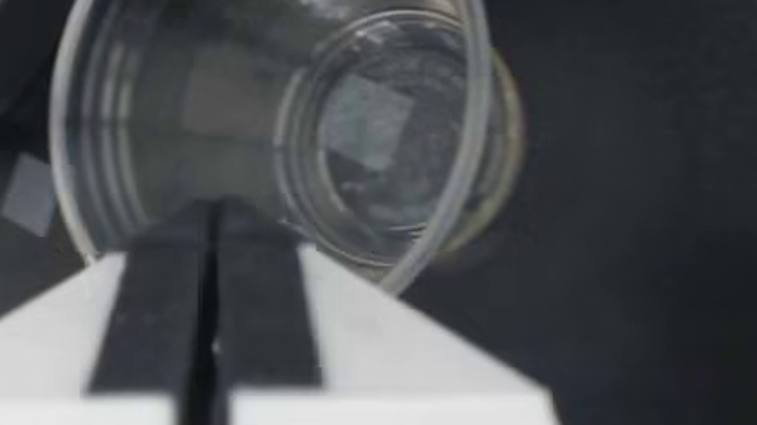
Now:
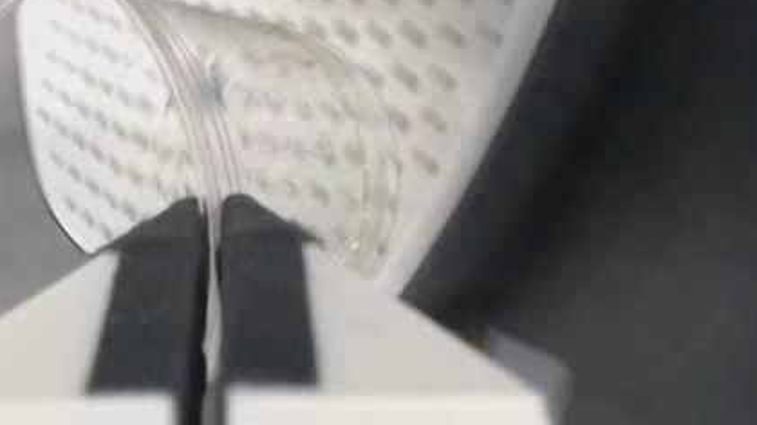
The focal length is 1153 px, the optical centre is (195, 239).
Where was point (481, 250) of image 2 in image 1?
[7, 71]
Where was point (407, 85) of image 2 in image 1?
out of view
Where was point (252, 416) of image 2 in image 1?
on the gripper
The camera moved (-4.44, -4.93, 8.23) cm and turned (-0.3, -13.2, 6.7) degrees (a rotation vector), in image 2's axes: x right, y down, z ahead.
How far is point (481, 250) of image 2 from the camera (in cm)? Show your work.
Same point in image 1: (7, 71)
Lens distortion: small
Without the rotation = (7, 71) rotated by (0.3, 13.2, -6.7) degrees = (255, 74)
Parallax in x = 255 - 481 = -226 px
Pixels from centre = 255 - 195 = 60 px
Depth = (focal length · move right - pixels from centre · move ahead) / parallax = (1153 · (-4.44) - 60 · 8.23) / (-226) = (-5119.32 - 493.8) / (-226) = -5613.12 / (-226) = 24.8 cm
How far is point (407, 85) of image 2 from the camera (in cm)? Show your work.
Same point in image 1: out of view, so can't triangulate
Depth ≈ 23.8 cm
